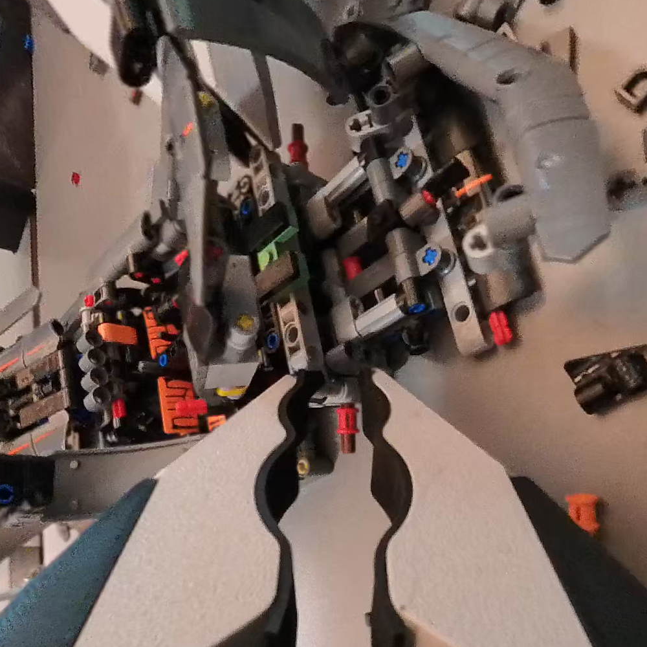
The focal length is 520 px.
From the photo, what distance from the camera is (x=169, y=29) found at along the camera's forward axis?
126mm

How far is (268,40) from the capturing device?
5.55 inches

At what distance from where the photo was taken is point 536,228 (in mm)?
96

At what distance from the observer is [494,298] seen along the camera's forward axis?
14.2cm

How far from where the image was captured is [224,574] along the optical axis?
0.230ft

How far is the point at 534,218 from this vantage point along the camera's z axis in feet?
0.321

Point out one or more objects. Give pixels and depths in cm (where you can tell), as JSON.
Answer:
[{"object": "orange pin", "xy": [584, 513]}, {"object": "red pin", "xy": [345, 418], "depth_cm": 16.1}]

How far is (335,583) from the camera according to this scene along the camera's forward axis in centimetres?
17.4

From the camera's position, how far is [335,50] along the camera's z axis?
0.172 m
